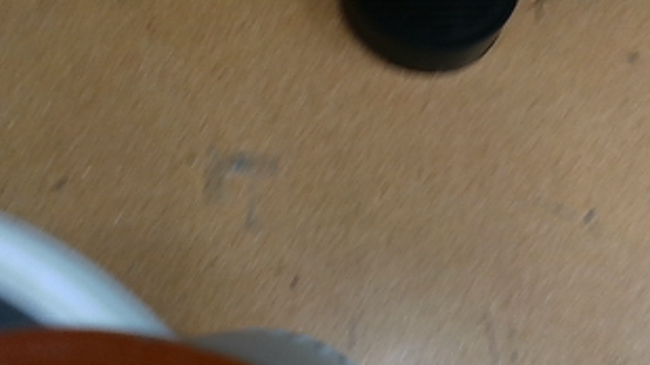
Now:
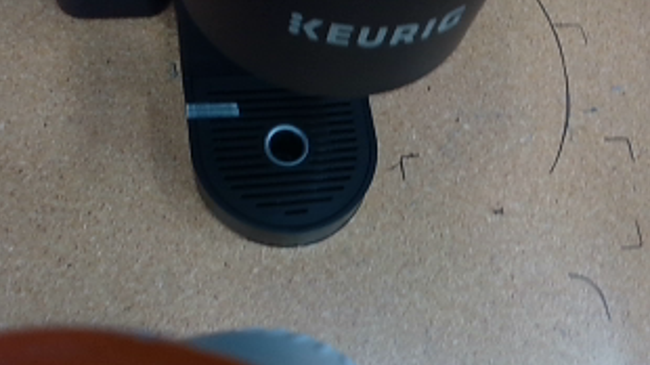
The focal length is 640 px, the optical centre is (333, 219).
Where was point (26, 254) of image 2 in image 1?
[184, 60]
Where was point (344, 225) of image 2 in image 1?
[481, 56]
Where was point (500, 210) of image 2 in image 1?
[635, 54]
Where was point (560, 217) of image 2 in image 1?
out of view
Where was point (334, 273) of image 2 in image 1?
[467, 102]
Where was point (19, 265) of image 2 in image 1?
[178, 69]
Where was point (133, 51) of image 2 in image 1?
out of view
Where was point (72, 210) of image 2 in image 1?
[225, 23]
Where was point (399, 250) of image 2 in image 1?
[532, 86]
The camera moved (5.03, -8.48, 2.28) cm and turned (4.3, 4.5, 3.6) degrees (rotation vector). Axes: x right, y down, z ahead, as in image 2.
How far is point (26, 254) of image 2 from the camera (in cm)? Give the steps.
Match in image 1: (184, 60)
Lens distortion: small
With the camera's turn undone = (184, 60) rotated by (-4.3, -4.5, -3.6) degrees = (124, 118)
Disparity in y = 118 − 254 = -136 px
Pixels from centre = 118 − 219 = -101 px
Depth = (focal length × move down − pixels from centre × move ahead) / disparity = (640 × (-8.48) − (-101) × 2.28) / (-136) = (-5427.2 − (-230.28)) / (-136) = -5196.92 / (-136) = 38.2 cm
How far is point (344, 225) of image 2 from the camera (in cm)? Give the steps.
Match in image 1: (481, 56)
Lens distortion: small
With the camera's turn undone = (481, 56) rotated by (-4.3, -4.5, -3.6) degrees = (418, 101)
Disparity in y = 101 − 225 = -124 px
Pixels from centre = 101 − 219 = -118 px
Depth = (focal length × move down − pixels from centre × move ahead) / disparity = (640 × (-8.48) − (-118) × 2.28) / (-124) = (-5427.2 − (-269.04)) / (-124) = -5158.16 / (-124) = 41.6 cm
